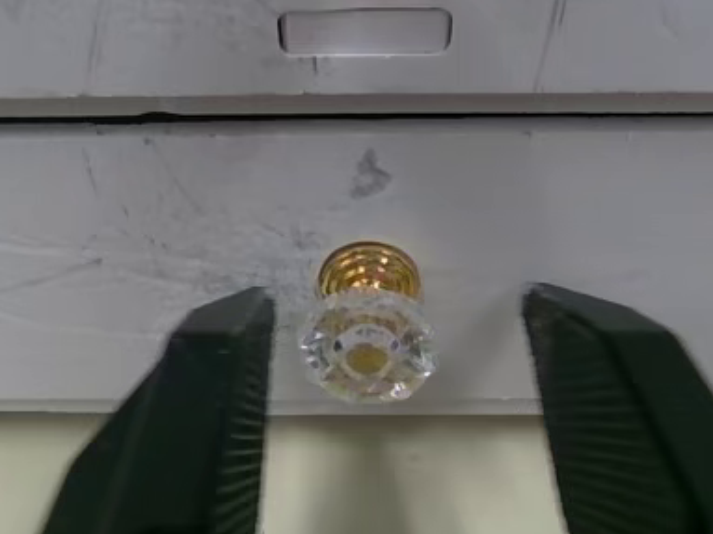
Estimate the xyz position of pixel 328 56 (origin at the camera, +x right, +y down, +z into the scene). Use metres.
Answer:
(-0.003, -0.024, 0.081)

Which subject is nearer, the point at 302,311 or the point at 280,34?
the point at 280,34

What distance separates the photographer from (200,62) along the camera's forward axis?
0.08 metres

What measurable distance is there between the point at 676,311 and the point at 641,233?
1.6 centimetres

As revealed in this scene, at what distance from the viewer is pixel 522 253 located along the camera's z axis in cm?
10.0

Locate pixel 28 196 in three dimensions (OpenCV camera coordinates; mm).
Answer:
(-44, -10, 96)

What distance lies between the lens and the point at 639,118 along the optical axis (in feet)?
0.30

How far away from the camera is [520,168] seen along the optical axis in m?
0.09

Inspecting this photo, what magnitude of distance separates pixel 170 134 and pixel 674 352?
6.3cm

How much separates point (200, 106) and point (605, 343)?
54 millimetres

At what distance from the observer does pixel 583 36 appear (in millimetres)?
80

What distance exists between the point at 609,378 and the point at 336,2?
0.159ft

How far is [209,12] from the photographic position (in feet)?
0.26

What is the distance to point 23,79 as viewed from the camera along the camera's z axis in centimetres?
8.3

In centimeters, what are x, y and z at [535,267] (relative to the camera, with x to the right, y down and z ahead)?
(2.4, 0.0, 10.2)

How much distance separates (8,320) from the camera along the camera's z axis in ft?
0.36

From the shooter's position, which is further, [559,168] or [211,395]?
[559,168]

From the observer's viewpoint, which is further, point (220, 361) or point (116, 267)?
point (116, 267)

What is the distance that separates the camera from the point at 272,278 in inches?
4.09
